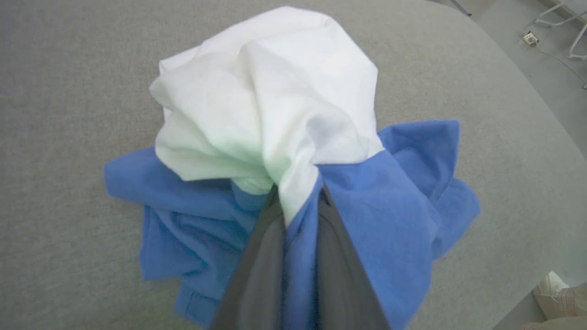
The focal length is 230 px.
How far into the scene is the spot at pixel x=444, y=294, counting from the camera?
17.0 cm.

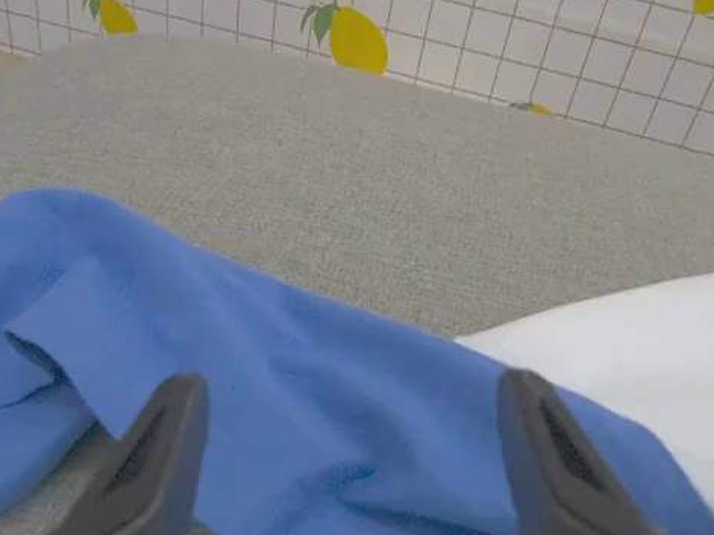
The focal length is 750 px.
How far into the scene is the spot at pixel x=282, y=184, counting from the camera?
33.1 cm.

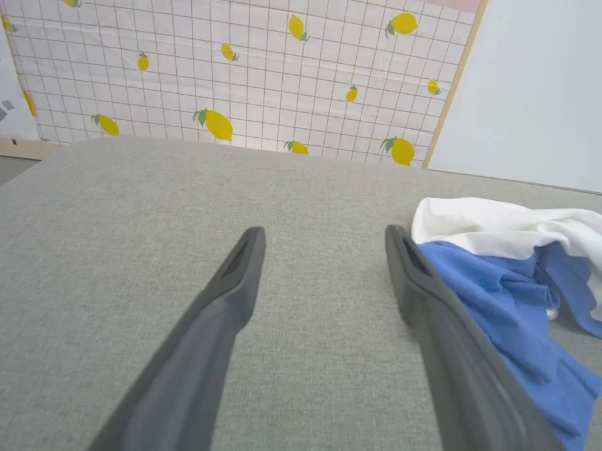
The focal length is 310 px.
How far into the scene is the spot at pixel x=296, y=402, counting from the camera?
18.4 cm.

